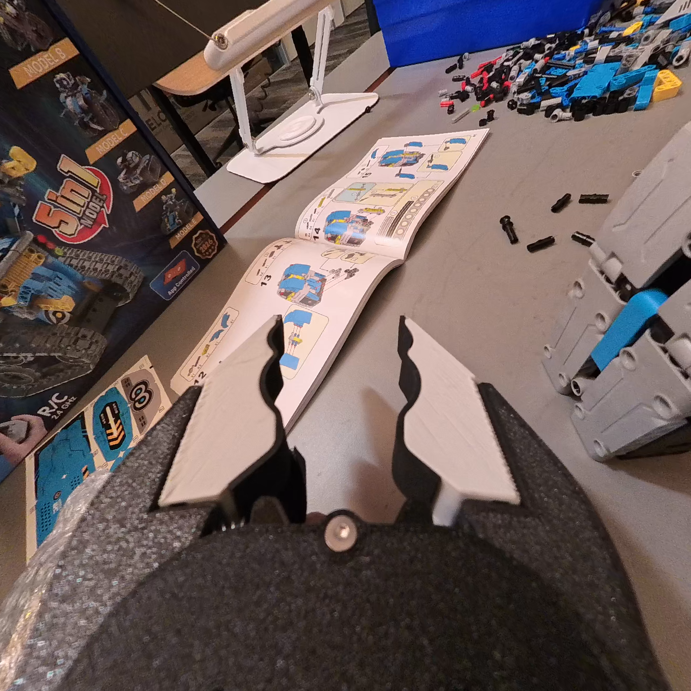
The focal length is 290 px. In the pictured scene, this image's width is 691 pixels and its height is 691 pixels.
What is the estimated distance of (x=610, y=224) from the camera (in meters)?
0.09

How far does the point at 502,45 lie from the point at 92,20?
1.507ft

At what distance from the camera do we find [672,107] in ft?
0.75

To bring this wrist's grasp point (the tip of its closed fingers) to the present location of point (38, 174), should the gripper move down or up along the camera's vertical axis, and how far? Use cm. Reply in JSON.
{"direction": "up", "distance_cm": 10.6}

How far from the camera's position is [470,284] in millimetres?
203

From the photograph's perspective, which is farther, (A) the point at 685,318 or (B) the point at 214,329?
(B) the point at 214,329

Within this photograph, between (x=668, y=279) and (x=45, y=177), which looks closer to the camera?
(x=668, y=279)

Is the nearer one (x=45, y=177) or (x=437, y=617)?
(x=437, y=617)

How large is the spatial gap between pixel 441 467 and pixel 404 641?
0.03m

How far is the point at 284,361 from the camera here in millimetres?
211

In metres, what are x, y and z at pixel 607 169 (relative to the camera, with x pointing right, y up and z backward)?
(0.196, 0.132, -0.216)

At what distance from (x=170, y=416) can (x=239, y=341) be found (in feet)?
0.54

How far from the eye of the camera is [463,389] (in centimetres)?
8.9

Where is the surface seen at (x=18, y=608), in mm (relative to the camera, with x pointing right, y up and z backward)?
(-151, -121, -133)

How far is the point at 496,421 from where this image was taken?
0.08m

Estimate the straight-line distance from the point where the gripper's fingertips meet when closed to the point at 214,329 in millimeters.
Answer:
155

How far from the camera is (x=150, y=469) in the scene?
0.07 metres

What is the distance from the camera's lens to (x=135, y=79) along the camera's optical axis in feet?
0.87

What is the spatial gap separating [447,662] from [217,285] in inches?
12.67

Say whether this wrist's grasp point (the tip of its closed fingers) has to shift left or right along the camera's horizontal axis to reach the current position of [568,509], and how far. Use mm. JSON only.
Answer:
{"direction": "right", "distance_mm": 46}

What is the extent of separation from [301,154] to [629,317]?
432 millimetres

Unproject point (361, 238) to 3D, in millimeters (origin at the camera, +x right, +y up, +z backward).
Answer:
(14, 94, -254)

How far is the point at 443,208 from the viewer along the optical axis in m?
0.25

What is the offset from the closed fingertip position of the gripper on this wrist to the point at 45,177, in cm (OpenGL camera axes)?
(-21.5, 10.6, -5.5)

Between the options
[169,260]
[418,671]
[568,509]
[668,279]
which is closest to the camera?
[418,671]

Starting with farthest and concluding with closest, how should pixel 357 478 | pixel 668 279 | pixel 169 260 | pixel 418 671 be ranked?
pixel 169 260 → pixel 357 478 → pixel 668 279 → pixel 418 671

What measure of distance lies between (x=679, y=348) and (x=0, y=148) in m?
0.35
